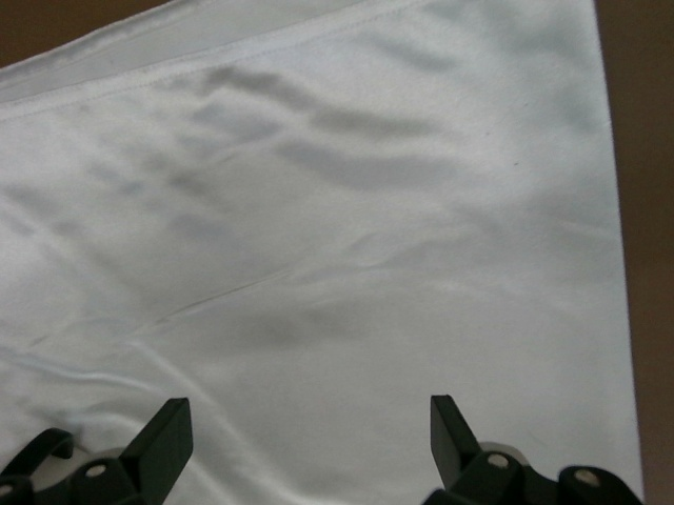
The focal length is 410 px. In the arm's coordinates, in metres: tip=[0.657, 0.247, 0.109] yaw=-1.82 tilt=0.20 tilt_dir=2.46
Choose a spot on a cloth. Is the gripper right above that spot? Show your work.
Cloth: at (347, 263)
Going straight down, the gripper lands at: (334, 297)
Offset right in the picture ≈ 0.009 m
Offset up in the picture ≈ 0.023 m
Picture right, in the arm's axes = (cos(yaw), sin(yaw)) = (cos(-1.82), sin(-1.82)) = (-0.247, -0.969)
Picture up, in the arm's axes = (-sin(yaw), cos(yaw)) = (0.969, -0.247)
Move = offset right · picture right + offset up · picture up = 0.009 · (-0.247, -0.969) + 0.023 · (0.969, -0.247) = (0.020, -0.014) m
Target = tip + move = (0.657, 0.247) + (0.020, -0.014) = (0.677, 0.233) m
Length of the move = √(0.020² + (-0.014)²) = 0.024 m
Lined up (within 0.02 m)? 0.024 ≥ 0.02, so no
